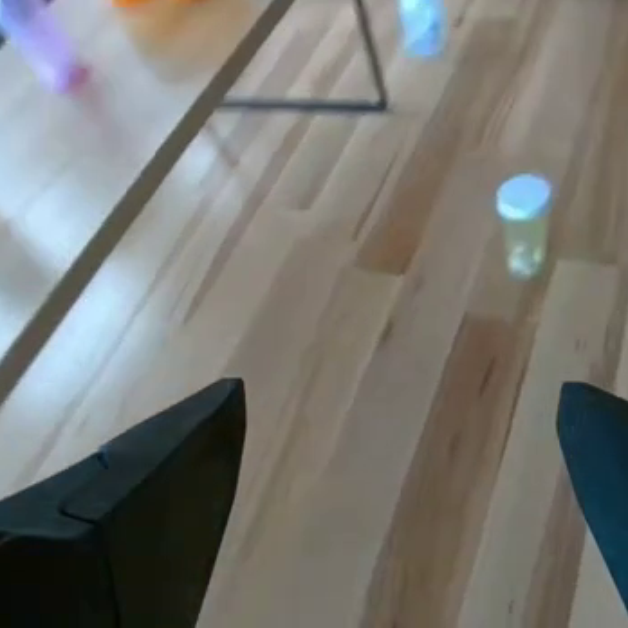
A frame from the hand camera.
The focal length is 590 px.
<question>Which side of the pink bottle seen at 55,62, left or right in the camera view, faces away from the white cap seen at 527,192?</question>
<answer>Left.</answer>
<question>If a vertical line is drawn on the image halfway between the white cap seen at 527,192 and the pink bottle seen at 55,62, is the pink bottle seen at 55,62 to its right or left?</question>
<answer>Left.</answer>
